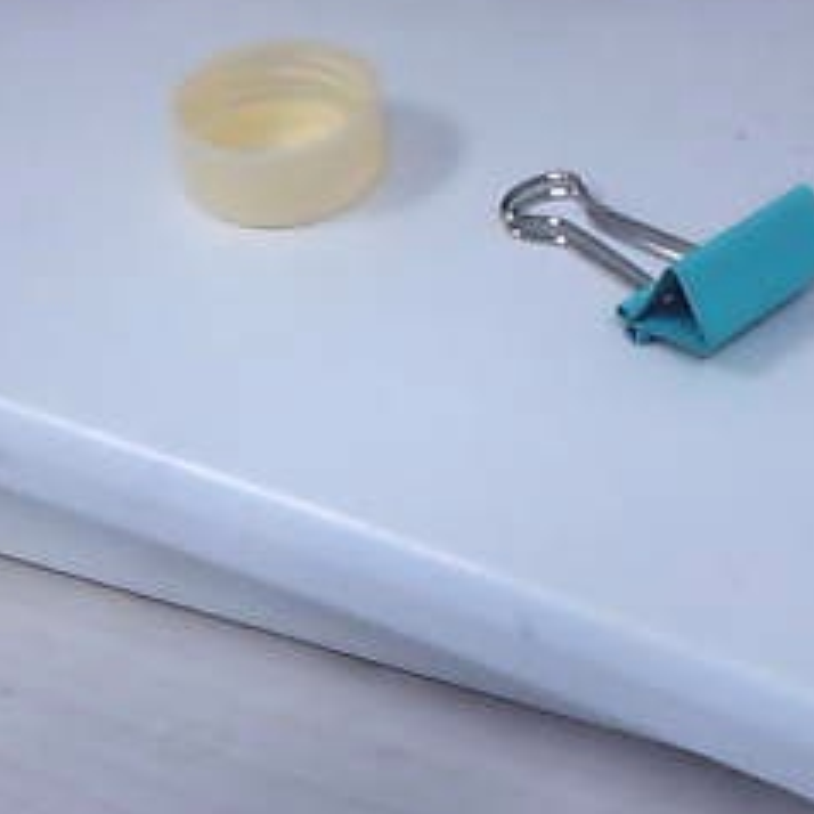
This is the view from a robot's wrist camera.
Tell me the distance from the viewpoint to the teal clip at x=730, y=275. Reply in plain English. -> Roughly 0.199 meters.
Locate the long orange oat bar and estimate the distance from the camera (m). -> This photo doesn't show any long orange oat bar.
